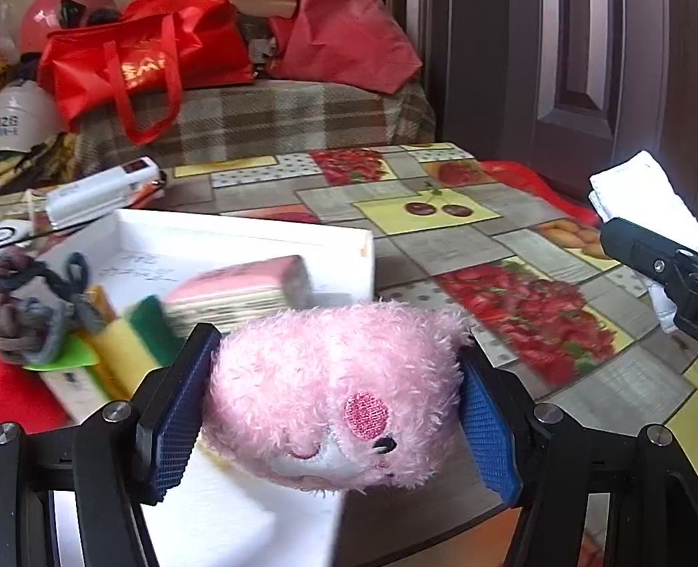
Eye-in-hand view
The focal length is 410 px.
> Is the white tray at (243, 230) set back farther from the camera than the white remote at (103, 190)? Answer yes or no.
No.
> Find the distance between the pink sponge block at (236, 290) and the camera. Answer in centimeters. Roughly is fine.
20
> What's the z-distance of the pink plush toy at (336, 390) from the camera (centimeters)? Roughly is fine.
8
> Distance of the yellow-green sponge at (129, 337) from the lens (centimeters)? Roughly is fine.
17
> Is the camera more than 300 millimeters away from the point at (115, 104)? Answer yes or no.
Yes.
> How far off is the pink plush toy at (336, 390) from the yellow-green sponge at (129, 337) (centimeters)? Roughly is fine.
13
